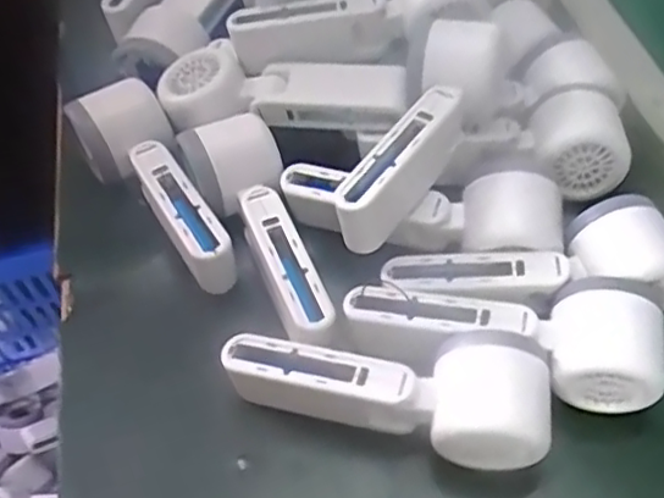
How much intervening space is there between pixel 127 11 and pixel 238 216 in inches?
7.37

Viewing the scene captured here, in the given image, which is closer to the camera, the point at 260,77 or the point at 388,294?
the point at 388,294

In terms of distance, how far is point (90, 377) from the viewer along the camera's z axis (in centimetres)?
42.5

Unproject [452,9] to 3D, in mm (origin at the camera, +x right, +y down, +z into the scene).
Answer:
(76, -151, 464)

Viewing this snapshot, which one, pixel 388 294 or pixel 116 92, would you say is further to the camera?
pixel 116 92

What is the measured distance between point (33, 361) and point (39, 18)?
59.6 cm

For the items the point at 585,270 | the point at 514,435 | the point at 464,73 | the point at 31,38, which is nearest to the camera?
the point at 514,435

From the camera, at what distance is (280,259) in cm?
42.6

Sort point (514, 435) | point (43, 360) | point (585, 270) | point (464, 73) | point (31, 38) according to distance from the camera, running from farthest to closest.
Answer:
point (43, 360), point (31, 38), point (464, 73), point (585, 270), point (514, 435)

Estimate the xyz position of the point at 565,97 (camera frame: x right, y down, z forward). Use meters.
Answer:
(0.143, -0.093, 0.444)

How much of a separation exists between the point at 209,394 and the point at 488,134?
0.740 feet

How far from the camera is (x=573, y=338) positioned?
0.37m

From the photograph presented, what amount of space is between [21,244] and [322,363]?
58.5 cm

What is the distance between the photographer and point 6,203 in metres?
0.81

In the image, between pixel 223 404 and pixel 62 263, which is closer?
pixel 223 404

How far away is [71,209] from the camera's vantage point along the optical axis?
1.571 ft

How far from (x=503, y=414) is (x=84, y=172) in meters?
0.31

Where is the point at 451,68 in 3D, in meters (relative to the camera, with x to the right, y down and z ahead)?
(0.071, -0.107, 0.436)

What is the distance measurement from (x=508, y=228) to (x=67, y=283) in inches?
10.43

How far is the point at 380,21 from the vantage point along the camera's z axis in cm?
47.3

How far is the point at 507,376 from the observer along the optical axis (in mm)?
339

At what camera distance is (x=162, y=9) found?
0.54 m

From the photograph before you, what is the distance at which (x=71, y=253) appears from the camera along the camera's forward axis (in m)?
0.47
